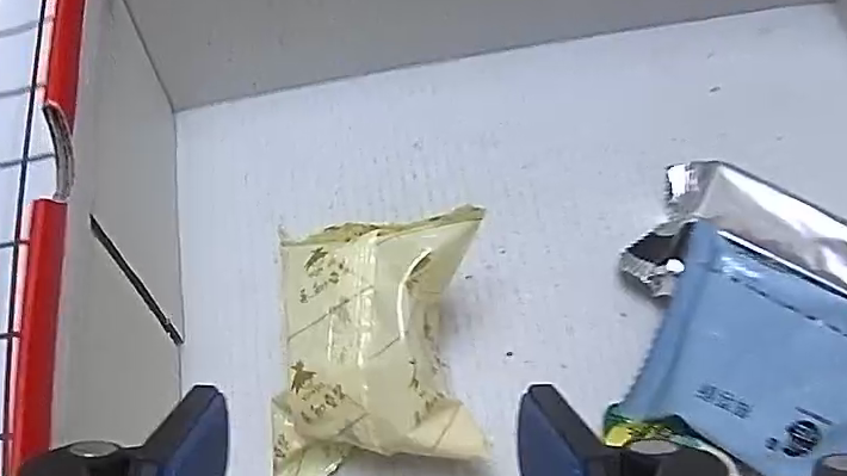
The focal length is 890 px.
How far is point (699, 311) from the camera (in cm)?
23.7
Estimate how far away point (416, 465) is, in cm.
25.8
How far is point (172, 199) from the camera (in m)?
0.315
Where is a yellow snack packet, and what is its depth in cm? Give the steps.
Location: (366, 379)
Endpoints: (376, 223), (380, 452)
Span in the image = √((380 - 376)² + (452 - 223)²) = 229 px
Real span ≈ 6.3 cm
Distance = focal length × real span / span in the image = 890 × 6.3 / 229 = 24.5 cm
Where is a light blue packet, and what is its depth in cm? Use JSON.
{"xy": [764, 364], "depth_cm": 23.0}
